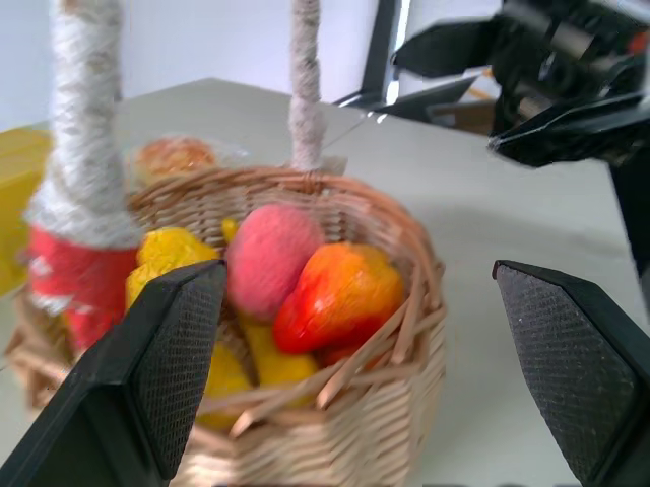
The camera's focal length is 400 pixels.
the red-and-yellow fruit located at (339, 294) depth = 181 millimeters
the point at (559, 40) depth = 181 millimeters
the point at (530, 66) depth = 196 millimeters
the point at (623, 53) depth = 164 millimeters
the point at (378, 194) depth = 248 millimeters
